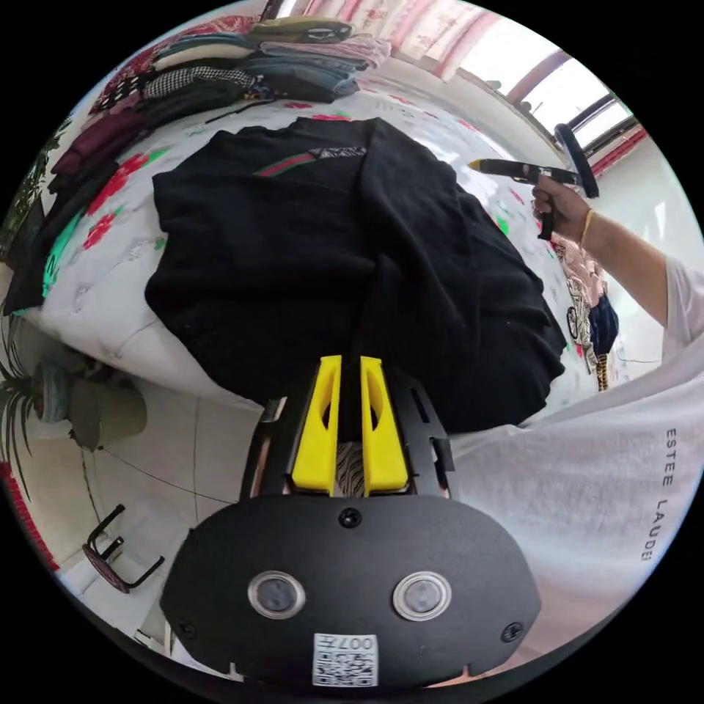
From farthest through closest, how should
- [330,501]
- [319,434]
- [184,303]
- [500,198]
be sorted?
[500,198] > [184,303] > [319,434] > [330,501]

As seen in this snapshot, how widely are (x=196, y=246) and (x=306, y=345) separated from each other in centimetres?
13.9

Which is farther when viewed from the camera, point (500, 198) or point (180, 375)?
point (500, 198)

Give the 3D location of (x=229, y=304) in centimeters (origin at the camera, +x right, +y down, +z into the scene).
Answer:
(-10.3, -4.4, 14.8)

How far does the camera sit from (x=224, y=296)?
0.482 feet

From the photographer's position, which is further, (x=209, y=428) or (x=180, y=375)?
(x=209, y=428)

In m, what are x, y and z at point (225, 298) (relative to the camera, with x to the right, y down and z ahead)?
(-0.107, -0.050, 0.147)

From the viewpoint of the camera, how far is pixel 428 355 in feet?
0.613

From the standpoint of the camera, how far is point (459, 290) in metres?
0.222

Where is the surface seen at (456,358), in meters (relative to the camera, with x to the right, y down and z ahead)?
(0.103, 0.001, 0.196)

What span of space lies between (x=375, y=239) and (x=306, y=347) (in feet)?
0.452

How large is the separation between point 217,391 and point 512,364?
0.339 metres

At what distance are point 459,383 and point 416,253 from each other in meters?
0.143

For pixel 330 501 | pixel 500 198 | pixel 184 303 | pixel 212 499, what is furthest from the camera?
pixel 212 499

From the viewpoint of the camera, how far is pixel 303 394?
0.305 ft

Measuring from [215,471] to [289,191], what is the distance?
1.066 meters

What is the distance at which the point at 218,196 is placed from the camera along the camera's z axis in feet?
0.522

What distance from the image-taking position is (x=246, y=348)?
15.0 cm

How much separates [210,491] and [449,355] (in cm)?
113.0

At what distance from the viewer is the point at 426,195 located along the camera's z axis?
25.0 centimetres

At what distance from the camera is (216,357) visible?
14.0 centimetres

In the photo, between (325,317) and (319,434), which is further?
(325,317)

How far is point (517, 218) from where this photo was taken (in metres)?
0.380
